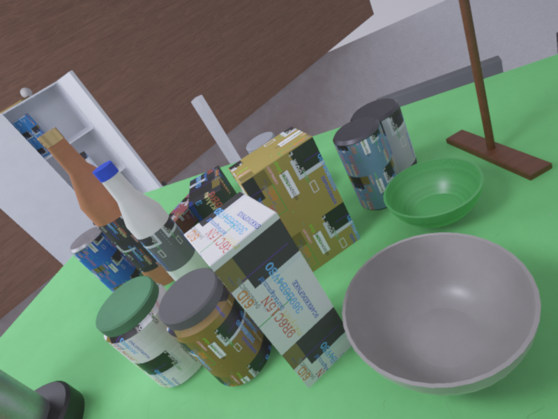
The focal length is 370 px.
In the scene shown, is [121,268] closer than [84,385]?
No

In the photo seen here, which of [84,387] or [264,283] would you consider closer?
[264,283]

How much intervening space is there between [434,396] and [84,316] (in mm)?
630

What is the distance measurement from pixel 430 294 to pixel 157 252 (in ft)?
1.295

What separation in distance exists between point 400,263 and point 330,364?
0.418ft

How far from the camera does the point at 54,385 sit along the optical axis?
1.681 ft

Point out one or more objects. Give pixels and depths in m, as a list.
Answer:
- box (298,194): 0.445 m
- jar (214,327): 0.362 m

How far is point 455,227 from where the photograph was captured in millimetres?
446

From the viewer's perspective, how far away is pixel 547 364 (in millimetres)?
293

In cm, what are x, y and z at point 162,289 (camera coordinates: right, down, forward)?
(-14.0, 9.6, 44.0)

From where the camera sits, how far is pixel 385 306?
14.97 inches

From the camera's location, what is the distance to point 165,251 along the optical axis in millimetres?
570

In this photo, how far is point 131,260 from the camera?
2.034ft

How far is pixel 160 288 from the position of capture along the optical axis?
440 millimetres

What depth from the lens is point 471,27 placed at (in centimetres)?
41.9

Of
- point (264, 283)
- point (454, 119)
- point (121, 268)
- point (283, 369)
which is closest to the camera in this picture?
point (264, 283)

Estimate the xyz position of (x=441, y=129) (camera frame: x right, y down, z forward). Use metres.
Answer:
(0.277, -0.136, 0.625)

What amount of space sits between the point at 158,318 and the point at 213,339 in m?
0.084
